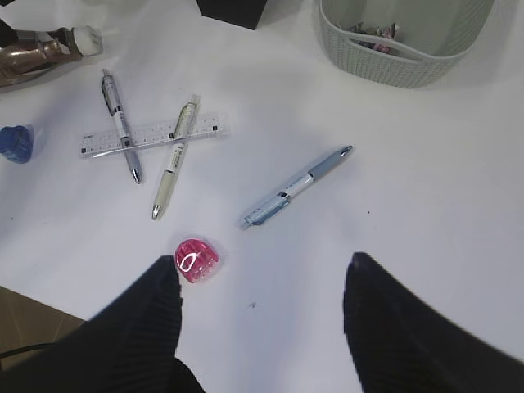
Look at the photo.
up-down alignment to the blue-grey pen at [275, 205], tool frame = Down: 4.9 inches
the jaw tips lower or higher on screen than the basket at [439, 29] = Lower
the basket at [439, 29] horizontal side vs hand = Right
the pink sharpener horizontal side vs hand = Left
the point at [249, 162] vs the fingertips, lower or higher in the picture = Higher
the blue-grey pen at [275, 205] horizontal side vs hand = Right
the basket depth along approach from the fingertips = 15.0 inches
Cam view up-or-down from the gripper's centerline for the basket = Up
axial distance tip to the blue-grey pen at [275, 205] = 10.7 inches
